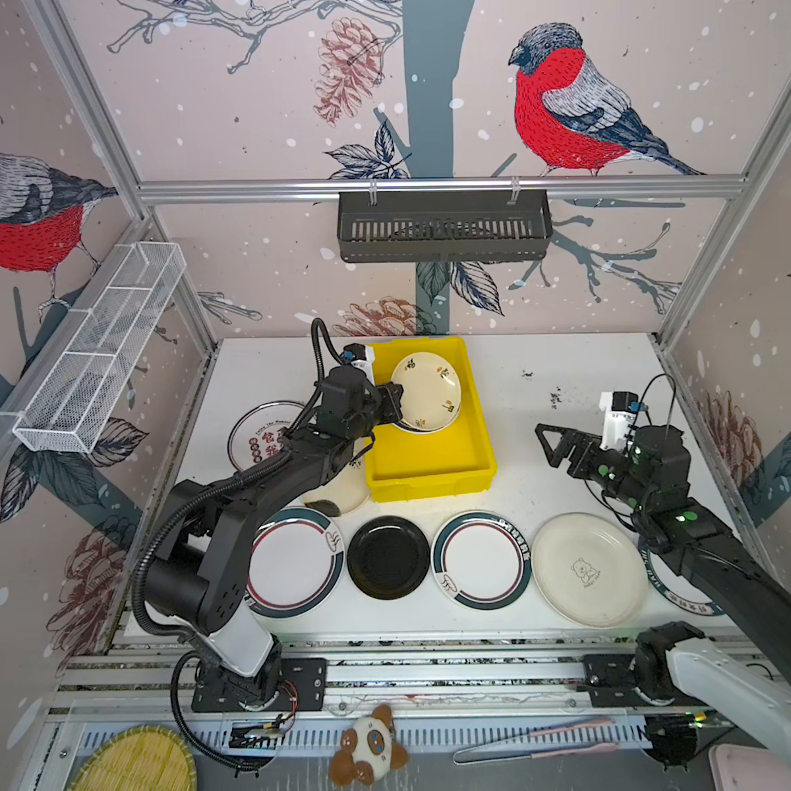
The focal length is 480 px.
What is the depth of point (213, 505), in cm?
50.2
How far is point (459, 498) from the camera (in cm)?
95.2
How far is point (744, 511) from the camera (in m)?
0.987
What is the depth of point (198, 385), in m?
1.232
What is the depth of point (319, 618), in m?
0.806
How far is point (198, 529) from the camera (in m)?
0.514
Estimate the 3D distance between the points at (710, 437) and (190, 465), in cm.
116.6
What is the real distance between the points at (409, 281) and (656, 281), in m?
0.608
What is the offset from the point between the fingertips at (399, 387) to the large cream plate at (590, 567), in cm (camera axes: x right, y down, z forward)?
34.4, 32.2, -5.1
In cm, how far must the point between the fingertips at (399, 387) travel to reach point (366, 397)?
11.8
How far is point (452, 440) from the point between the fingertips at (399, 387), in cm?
20.2
